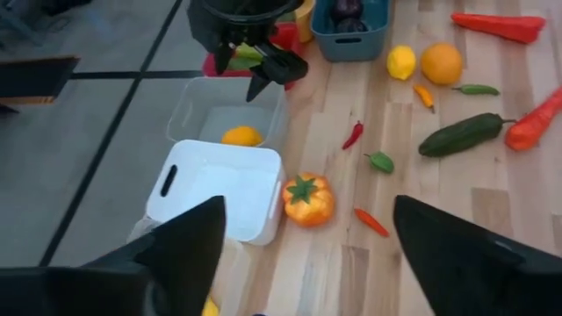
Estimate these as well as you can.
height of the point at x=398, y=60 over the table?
0.039 m
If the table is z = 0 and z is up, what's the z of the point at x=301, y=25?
0.050 m
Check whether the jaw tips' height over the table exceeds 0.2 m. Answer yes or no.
yes
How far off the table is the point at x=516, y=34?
0.016 m
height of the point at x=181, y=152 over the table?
0.069 m
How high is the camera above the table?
0.438 m
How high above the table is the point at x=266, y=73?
0.193 m
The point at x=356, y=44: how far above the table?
0.048 m
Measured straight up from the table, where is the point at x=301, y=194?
0.062 m
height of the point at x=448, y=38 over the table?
0.000 m
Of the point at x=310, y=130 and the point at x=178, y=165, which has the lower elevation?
the point at x=310, y=130
